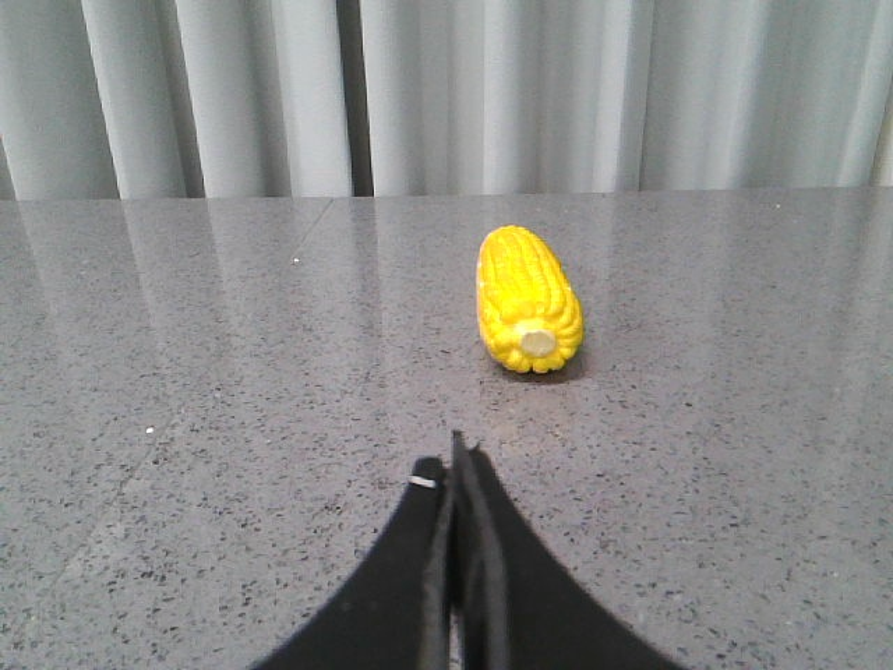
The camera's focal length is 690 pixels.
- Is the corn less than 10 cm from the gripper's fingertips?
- No
